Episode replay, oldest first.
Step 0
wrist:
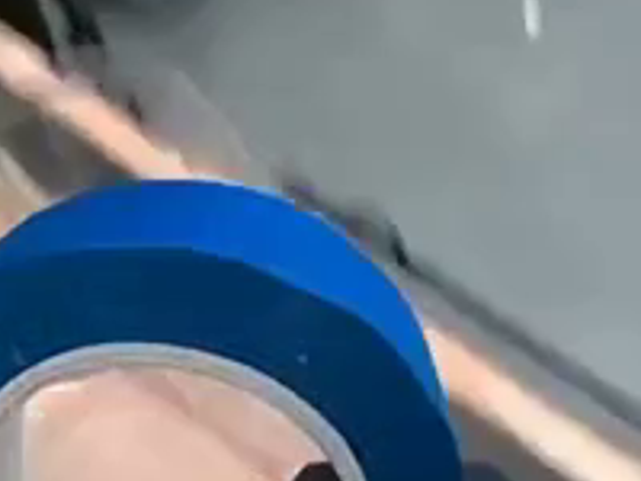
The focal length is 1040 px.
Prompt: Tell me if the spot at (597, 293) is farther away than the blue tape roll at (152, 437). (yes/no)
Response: Yes.

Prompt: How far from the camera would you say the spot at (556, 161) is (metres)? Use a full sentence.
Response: The camera depth at the spot at (556, 161) is 1.34 m.

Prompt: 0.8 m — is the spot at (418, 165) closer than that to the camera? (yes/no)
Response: No.

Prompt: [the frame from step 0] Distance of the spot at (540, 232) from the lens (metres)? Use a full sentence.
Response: The camera depth at the spot at (540, 232) is 1.27 m.

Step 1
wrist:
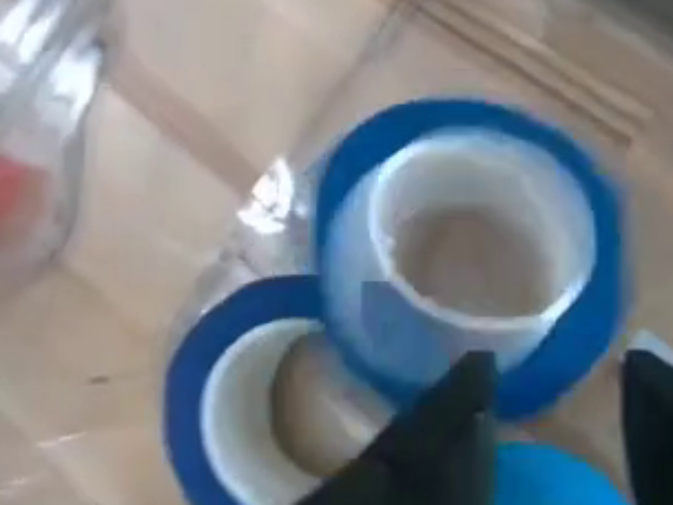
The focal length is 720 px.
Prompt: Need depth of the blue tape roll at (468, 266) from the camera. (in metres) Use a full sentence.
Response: Measured from the camera, the blue tape roll at (468, 266) is 0.17 m away.

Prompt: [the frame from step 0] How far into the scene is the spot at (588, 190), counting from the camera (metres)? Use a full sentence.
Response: Looking through the camera, the spot at (588, 190) is about 1.31 m away.

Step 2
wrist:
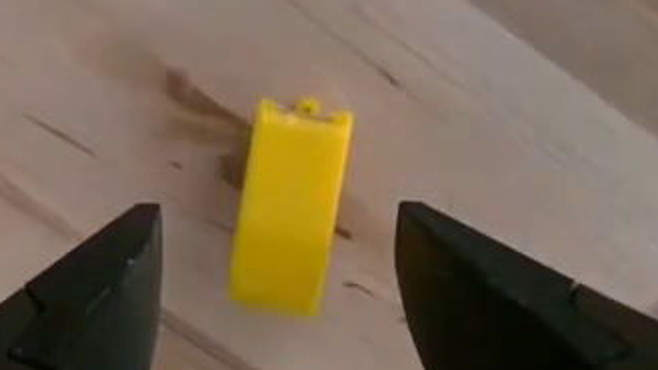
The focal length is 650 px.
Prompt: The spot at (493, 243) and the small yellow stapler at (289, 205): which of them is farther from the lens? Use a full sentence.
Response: Comparing how far the spot at (493, 243) and the small yellow stapler at (289, 205) are from the camera, the farther is the small yellow stapler at (289, 205).

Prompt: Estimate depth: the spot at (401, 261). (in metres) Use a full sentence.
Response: The spot at (401, 261) sits 0.11 m from the camera.

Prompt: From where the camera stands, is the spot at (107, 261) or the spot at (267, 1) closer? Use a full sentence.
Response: In the comparison between the spot at (107, 261) and the spot at (267, 1), the closer to the camera is the spot at (107, 261).

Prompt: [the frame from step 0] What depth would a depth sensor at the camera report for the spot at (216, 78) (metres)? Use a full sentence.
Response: The spot at (216, 78) lies at roughly 1.48 m from the camera.

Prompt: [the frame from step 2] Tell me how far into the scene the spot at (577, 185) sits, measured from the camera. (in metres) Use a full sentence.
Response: The depth of the spot at (577, 185) is 0.14 m.

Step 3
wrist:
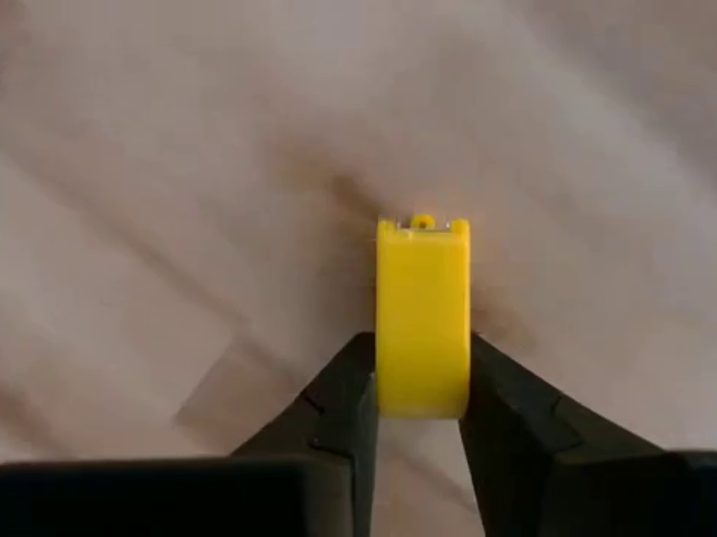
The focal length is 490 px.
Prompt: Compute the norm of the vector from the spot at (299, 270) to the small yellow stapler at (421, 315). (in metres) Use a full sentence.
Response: Measured in 3D, the distance from the spot at (299, 270) to the small yellow stapler at (421, 315) is 0.04 m.

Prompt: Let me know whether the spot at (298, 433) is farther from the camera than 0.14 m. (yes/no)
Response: No.

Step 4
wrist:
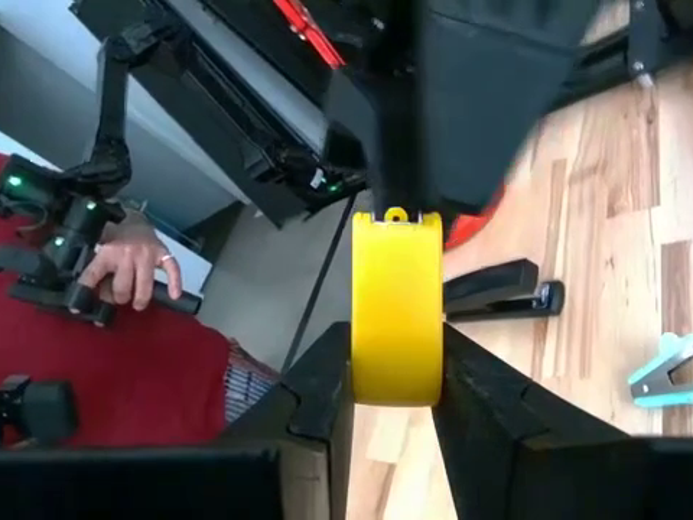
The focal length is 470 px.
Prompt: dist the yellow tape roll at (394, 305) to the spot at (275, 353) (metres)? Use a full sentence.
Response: The yellow tape roll at (394, 305) and the spot at (275, 353) are 2.77 m apart.

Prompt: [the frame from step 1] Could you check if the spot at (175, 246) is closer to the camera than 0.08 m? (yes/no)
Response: No.

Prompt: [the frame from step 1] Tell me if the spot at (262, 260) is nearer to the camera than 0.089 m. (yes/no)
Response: No.

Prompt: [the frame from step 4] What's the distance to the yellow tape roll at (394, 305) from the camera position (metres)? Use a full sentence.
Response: The camera is separated from the yellow tape roll at (394, 305) by 0.09 m.

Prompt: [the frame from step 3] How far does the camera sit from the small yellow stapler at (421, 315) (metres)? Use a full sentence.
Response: The camera is separated from the small yellow stapler at (421, 315) by 0.09 m.

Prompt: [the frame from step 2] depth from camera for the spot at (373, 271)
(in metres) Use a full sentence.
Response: The spot at (373, 271) appears at a camera distance of 0.15 m.

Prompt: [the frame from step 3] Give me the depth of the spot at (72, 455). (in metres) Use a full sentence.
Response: The depth of the spot at (72, 455) is 0.16 m.

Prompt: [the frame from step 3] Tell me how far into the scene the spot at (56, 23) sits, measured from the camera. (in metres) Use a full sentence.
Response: Seen from the camera, the spot at (56, 23) lies at a depth of 0.11 m.

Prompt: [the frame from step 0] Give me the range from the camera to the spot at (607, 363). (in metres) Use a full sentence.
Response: From where the picture was taken, the spot at (607, 363) is about 1.14 m away.

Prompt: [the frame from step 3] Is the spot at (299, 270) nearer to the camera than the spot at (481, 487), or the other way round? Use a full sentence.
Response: Of the spot at (481, 487) and the spot at (299, 270), the one in front from the camera's view is the spot at (481, 487).

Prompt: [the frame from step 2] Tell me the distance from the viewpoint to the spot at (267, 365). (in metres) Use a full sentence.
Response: The spot at (267, 365) lies at roughly 0.16 m from the camera.

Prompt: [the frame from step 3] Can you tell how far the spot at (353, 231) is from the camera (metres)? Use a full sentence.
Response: The picture puts the spot at (353, 231) at a depth of 0.11 m.

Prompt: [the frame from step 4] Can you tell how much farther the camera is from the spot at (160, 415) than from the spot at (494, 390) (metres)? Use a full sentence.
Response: Relative to the camera, the spot at (160, 415) is deeper than the spot at (494, 390) by 0.63 m.

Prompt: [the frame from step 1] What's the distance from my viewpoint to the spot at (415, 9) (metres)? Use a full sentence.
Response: The z-distance from the camera to the spot at (415, 9) is 0.18 m.

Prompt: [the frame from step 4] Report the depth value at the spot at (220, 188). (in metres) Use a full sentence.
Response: The range from the camera to the spot at (220, 188) is 4.40 m.

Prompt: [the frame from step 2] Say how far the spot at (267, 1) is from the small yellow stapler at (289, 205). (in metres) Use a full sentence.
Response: Measured point to point, the spot at (267, 1) and the small yellow stapler at (289, 205) are 0.04 m apart.

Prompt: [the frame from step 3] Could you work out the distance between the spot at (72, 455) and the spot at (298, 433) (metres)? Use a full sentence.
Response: The spot at (298, 433) lies at a distance from the spot at (72, 455) of about 0.13 m.

